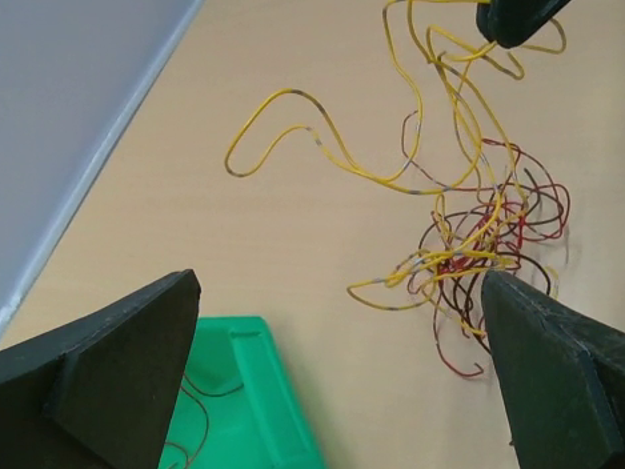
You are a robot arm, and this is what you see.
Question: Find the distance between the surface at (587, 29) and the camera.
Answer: Approximately 39.7 cm.

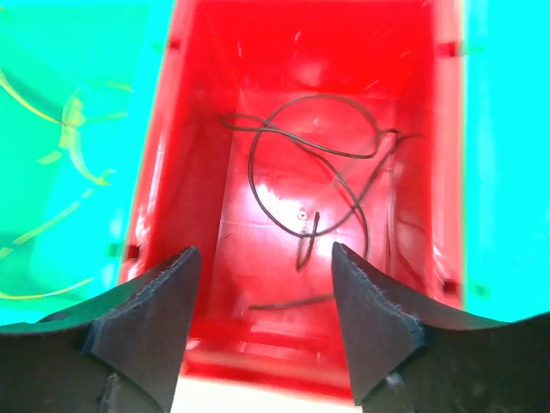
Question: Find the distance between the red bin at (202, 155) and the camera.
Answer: Approximately 17.4 cm.

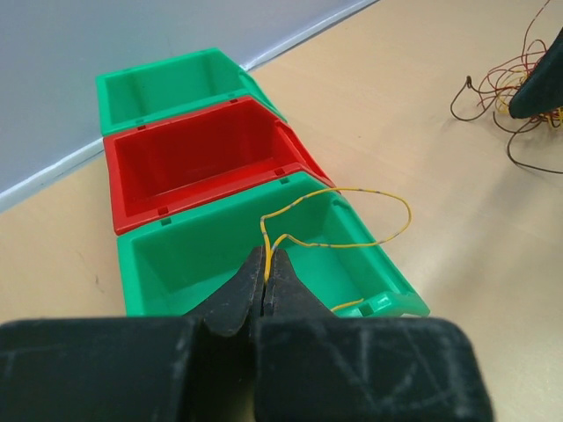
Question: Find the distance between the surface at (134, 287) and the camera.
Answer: Approximately 20.0 cm.

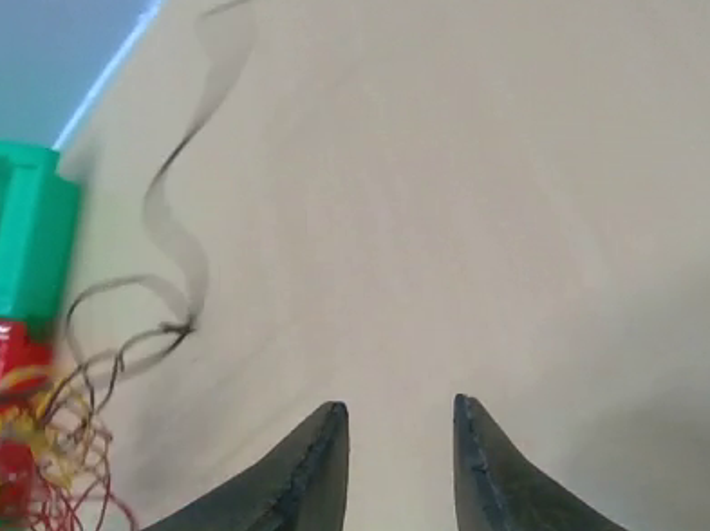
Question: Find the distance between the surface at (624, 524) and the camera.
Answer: Approximately 15.8 cm.

